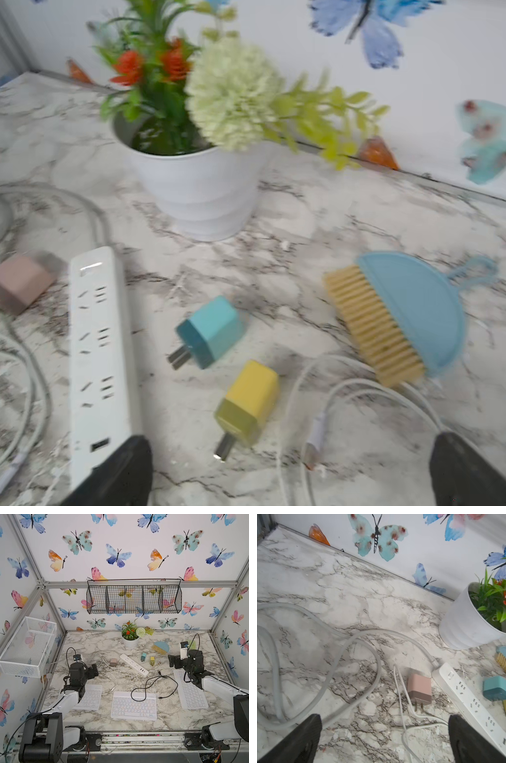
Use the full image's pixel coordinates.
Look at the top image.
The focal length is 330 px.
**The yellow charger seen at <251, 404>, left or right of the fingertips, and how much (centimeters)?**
left by 2.3 cm

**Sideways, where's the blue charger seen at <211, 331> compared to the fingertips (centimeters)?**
left by 5.6 cm

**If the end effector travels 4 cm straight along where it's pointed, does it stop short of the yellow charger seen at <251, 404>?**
yes

